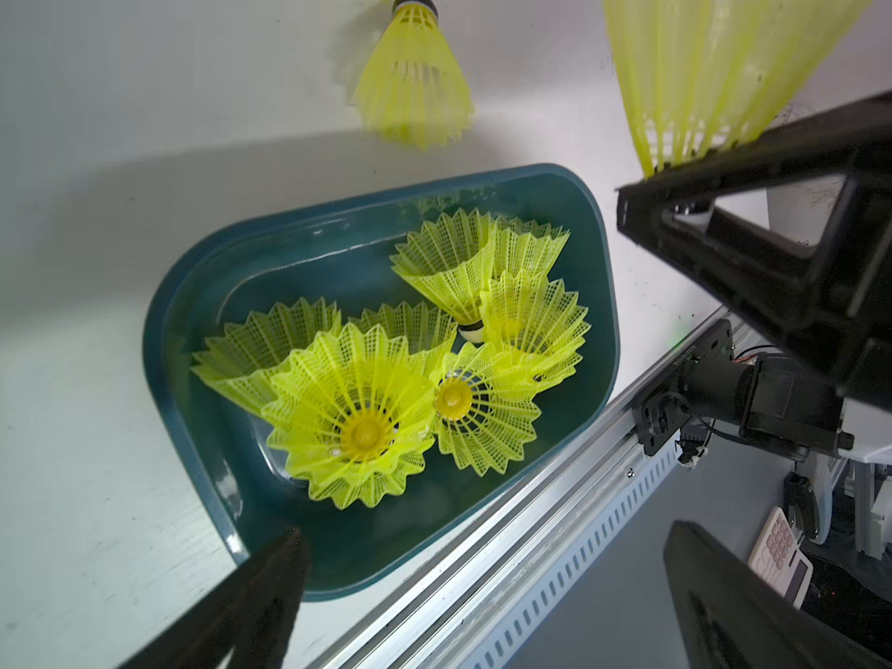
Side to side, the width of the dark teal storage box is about 16.2 centimeters.
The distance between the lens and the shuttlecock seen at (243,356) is 18.9 centimeters.
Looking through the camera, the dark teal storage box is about 20.7 centimeters away.
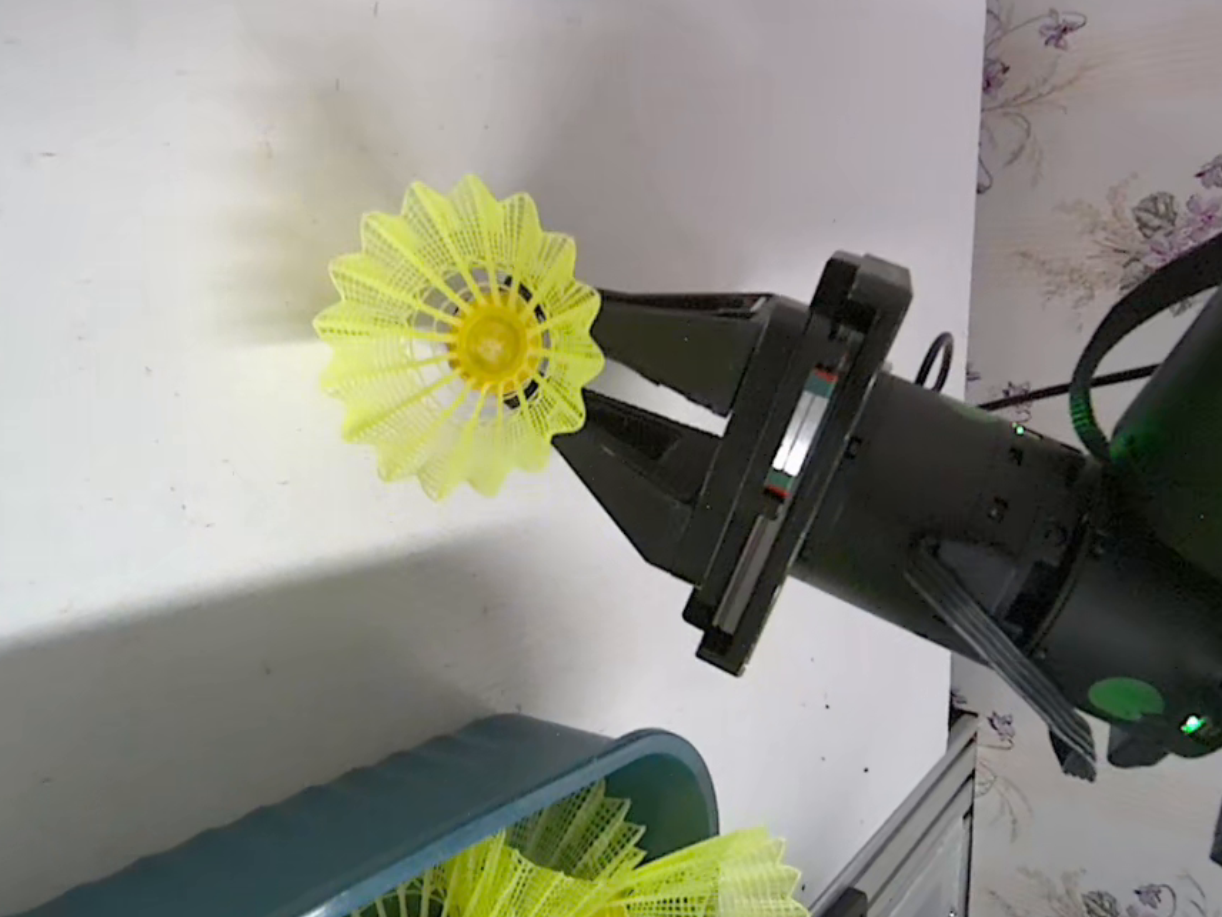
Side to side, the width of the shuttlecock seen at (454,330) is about 6.2 centimeters.
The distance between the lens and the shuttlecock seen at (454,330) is 22.2 centimeters.
